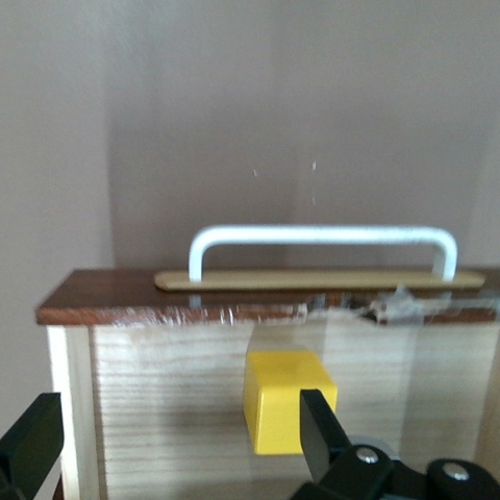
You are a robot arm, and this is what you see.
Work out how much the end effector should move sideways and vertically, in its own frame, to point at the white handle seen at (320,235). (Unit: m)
right: 0.077m and up: 0.060m
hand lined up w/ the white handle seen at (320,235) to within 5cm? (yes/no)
no
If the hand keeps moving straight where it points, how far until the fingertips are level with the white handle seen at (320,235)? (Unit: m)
0.078m
